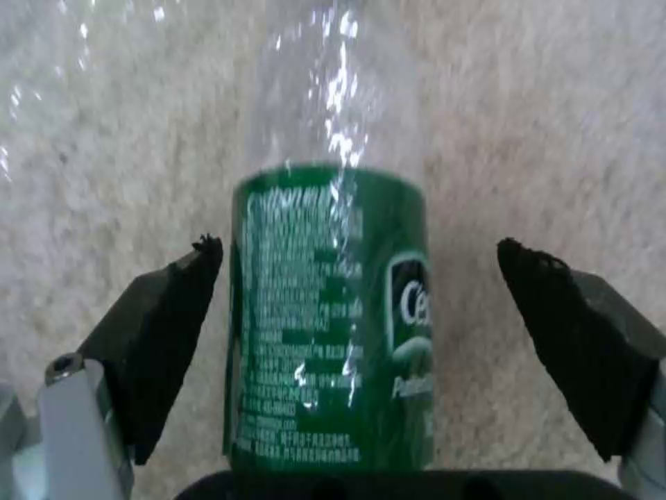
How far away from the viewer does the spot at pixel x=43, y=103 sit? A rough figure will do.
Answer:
150 millimetres
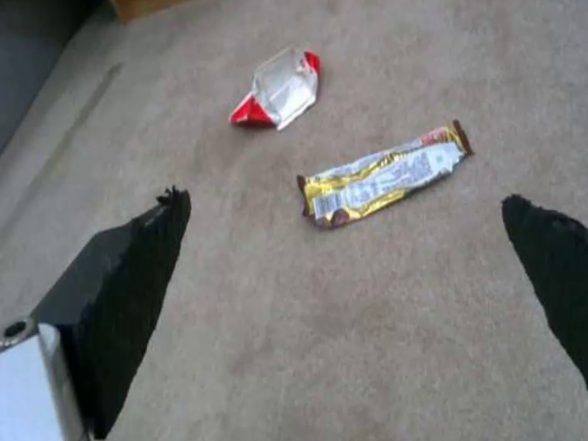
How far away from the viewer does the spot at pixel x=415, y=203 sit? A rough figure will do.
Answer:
406 millimetres
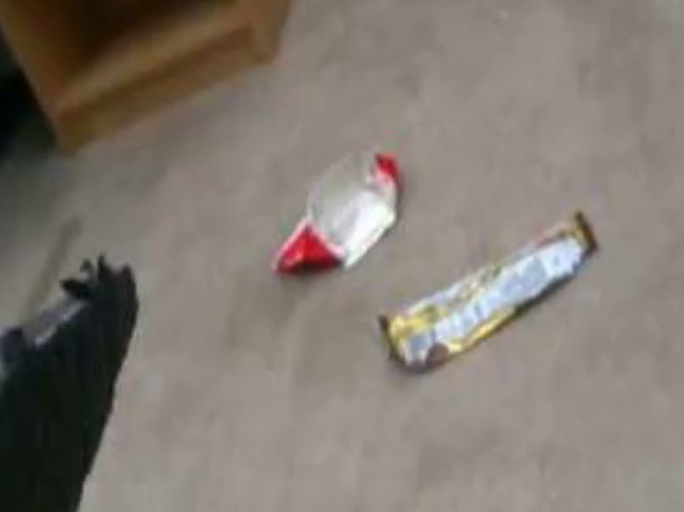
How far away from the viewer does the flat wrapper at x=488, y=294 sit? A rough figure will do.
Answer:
756 millimetres
